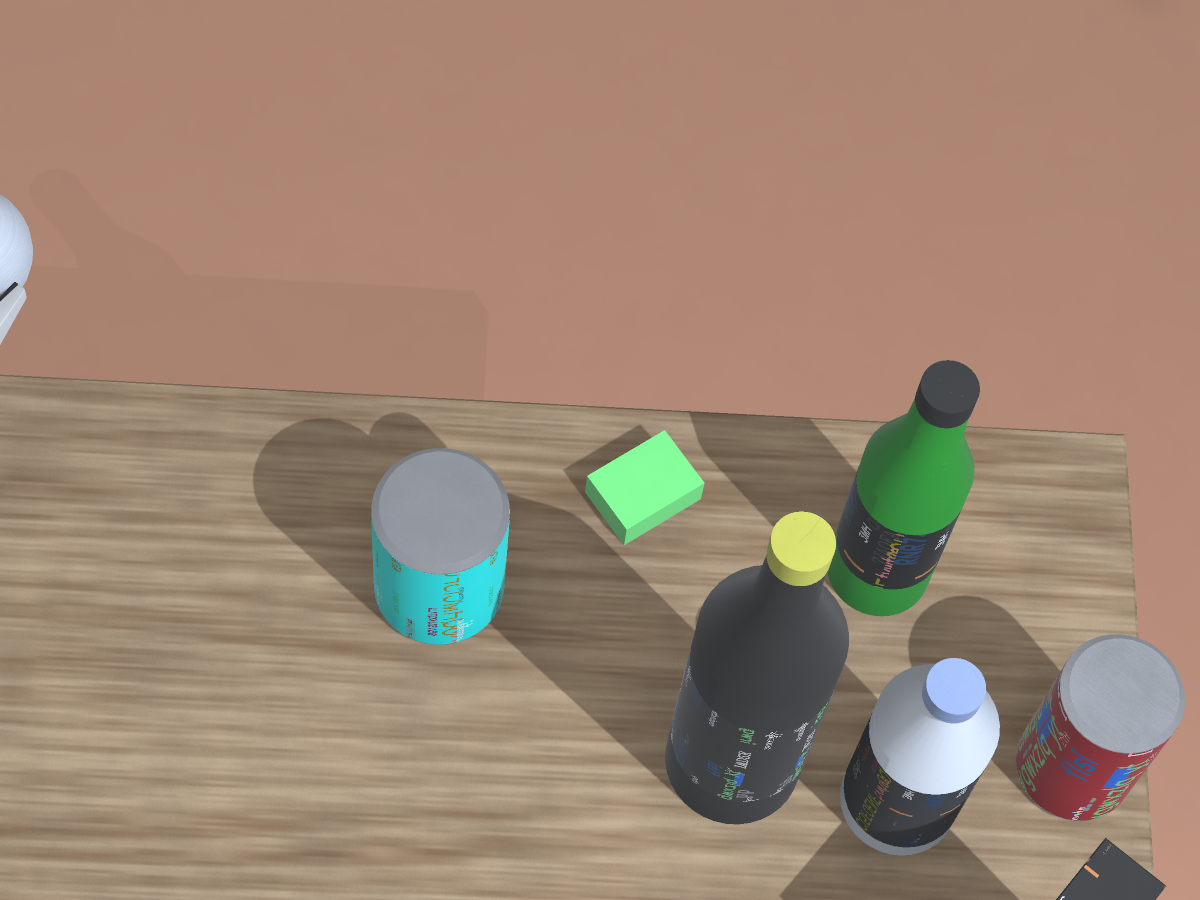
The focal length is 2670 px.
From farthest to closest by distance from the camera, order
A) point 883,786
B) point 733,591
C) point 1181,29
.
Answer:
point 1181,29, point 883,786, point 733,591

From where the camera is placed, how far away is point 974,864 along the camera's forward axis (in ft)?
4.822

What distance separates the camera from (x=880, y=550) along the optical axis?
1.454m

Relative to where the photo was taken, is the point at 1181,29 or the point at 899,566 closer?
the point at 899,566

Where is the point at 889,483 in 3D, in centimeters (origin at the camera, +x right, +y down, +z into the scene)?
(15.2, 1.8, 139.9)

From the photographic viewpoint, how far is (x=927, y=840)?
145.0cm

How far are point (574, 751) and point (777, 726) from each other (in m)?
0.188

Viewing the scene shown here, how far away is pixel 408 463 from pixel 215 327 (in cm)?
125.6

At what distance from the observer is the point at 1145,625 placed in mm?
2573

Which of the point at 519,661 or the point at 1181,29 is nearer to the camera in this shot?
the point at 519,661

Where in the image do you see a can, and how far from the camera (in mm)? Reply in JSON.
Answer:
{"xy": [1099, 727], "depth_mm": 1379}

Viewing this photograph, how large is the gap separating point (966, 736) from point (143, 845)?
1.474ft

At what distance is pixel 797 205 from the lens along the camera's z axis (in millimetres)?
2754

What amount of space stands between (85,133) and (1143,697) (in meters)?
1.640

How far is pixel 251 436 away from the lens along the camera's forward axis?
1555 mm

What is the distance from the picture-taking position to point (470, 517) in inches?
55.95

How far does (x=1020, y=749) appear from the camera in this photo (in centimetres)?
148.3

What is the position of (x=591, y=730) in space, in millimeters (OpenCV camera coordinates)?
(-5, 157, 1490)
